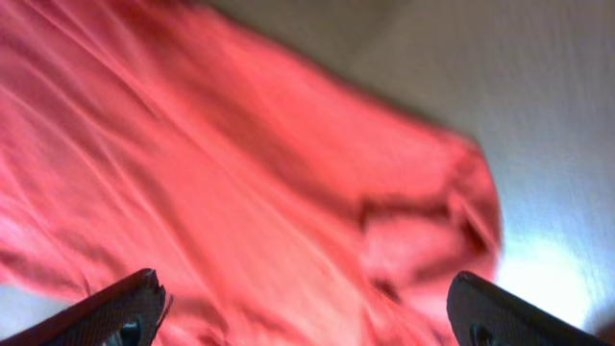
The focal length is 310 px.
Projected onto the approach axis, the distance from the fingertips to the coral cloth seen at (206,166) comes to 14 centimetres.
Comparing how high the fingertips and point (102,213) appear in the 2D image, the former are lower.
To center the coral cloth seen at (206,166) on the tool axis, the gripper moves 7 centimetres to the left and 2 centimetres down.
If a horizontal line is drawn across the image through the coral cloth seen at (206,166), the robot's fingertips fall below it.
